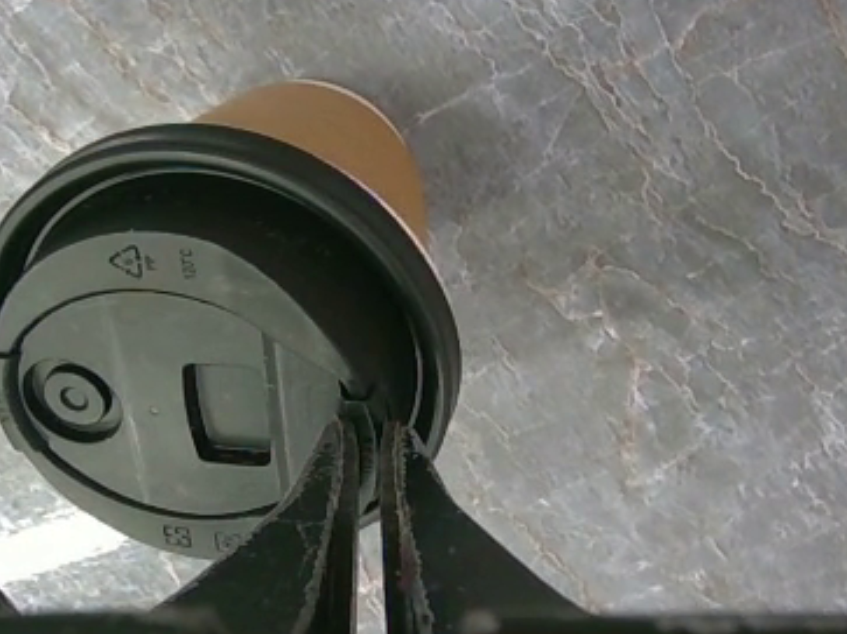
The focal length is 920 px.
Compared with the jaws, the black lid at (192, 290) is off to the left.
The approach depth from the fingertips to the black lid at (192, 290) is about 18mm.
